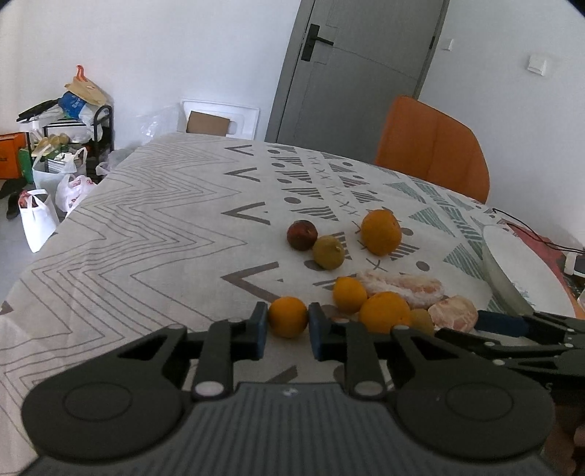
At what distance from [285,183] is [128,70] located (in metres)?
1.586

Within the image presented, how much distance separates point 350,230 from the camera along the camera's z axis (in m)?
0.266

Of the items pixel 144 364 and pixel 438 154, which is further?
pixel 438 154

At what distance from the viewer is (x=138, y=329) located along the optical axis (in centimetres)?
13.6

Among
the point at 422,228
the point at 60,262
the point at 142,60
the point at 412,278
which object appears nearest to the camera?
the point at 60,262

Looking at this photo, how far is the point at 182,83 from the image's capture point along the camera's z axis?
1.287 meters

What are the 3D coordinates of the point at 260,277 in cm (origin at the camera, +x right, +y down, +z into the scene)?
(-2.1, 2.3, 19.3)

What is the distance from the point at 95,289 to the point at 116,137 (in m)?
1.753

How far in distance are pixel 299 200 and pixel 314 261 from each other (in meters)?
0.095

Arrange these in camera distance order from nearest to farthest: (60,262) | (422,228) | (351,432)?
1. (351,432)
2. (60,262)
3. (422,228)

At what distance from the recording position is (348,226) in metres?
0.271

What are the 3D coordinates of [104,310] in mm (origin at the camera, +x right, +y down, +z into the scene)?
(-115, 41, 137)

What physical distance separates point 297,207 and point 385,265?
4.23 inches

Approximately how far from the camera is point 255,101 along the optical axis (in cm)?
143.1

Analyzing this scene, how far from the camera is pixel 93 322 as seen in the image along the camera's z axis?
128 millimetres

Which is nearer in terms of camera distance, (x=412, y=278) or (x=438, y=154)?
(x=412, y=278)

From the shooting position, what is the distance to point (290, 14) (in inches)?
43.42

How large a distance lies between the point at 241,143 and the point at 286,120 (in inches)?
49.76

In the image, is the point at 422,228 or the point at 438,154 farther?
the point at 438,154

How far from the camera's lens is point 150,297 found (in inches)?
6.09

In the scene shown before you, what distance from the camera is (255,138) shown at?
1.573 meters

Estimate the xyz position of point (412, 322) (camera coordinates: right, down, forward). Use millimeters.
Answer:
(85, 54, 171)

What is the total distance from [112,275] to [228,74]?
152.9 centimetres
